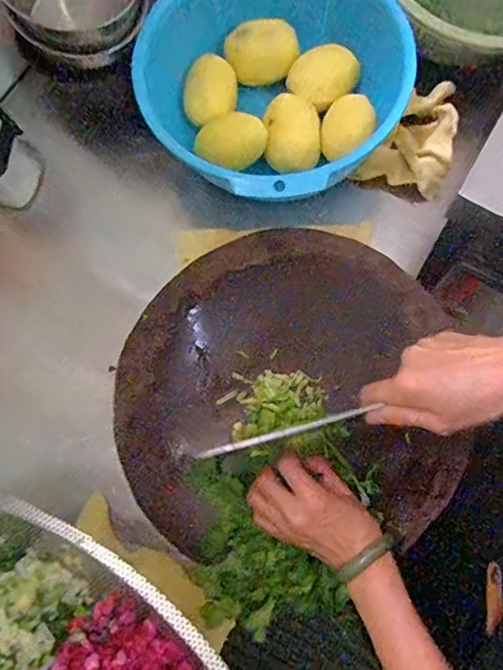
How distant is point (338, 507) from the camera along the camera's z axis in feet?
1.422

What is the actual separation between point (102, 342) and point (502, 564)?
2.293 ft

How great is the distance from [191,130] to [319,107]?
0.165 meters

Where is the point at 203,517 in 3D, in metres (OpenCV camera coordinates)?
(-0.045, 0.178, 0.484)

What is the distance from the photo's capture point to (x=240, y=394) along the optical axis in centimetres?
53.5

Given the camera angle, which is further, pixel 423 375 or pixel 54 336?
pixel 54 336

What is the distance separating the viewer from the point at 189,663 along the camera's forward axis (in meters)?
0.384

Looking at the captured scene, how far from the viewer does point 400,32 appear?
577 mm

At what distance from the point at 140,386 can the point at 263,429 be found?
0.485 ft

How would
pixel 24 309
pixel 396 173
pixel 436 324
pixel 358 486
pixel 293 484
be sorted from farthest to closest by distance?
pixel 24 309
pixel 396 173
pixel 436 324
pixel 358 486
pixel 293 484

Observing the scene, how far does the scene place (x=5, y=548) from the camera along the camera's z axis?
44.2cm

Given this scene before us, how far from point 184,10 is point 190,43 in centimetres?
3.4

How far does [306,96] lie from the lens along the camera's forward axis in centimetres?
64.4

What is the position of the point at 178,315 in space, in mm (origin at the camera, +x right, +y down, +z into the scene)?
(-80, -21, 571)

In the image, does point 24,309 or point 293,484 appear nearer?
point 293,484

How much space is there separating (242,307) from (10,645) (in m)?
0.371

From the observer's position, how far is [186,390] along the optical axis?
1.807 feet

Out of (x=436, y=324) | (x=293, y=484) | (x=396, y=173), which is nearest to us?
(x=293, y=484)

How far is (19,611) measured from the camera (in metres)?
0.414

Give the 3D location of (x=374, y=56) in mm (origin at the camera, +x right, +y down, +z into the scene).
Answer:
(153, -341, 619)

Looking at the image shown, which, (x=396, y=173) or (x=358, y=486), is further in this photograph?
(x=396, y=173)

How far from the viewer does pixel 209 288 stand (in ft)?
1.880

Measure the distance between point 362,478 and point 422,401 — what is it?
16.5 centimetres
